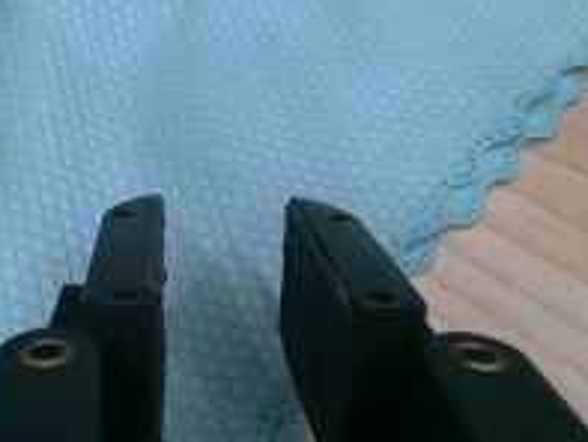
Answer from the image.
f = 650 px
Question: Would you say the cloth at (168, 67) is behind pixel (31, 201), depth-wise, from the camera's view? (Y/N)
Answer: Y.

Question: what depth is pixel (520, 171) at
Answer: 138 millimetres.

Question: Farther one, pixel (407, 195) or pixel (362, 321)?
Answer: Pixel (407, 195).

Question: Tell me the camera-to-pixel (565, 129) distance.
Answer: 145 millimetres.

